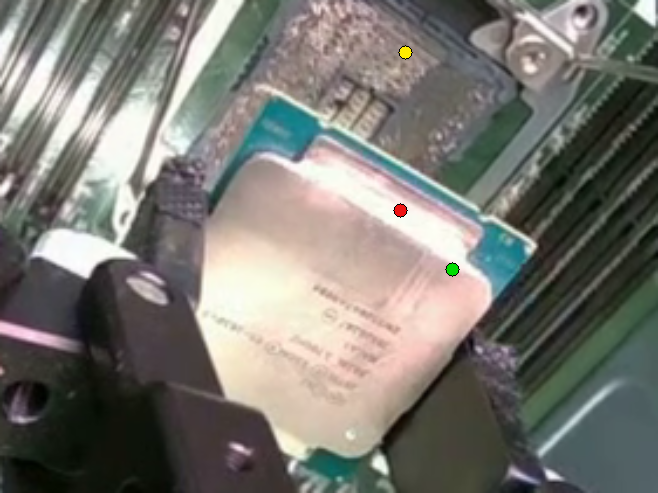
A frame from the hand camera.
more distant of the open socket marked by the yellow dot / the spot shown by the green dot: the open socket marked by the yellow dot
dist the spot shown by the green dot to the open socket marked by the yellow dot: 0.086 m
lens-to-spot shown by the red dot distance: 0.143 m
